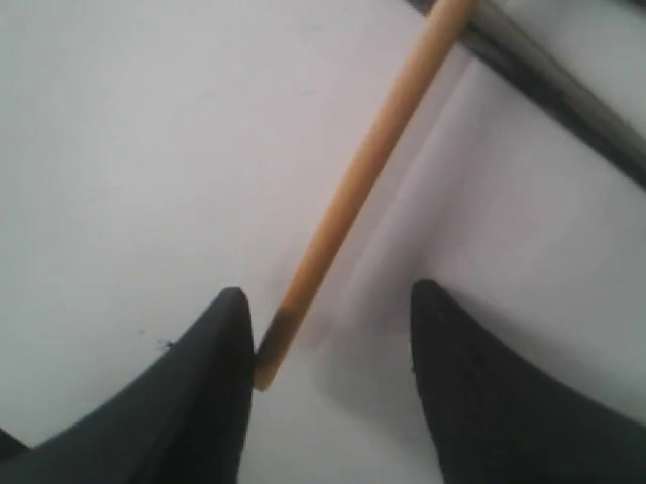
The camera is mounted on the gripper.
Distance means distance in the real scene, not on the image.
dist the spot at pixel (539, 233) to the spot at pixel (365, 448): 3.2 in
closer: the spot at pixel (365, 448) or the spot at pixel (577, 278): the spot at pixel (577, 278)
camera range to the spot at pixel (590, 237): 4.8 in
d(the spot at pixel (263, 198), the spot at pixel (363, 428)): 3.0 in
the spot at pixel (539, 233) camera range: 4.9 in
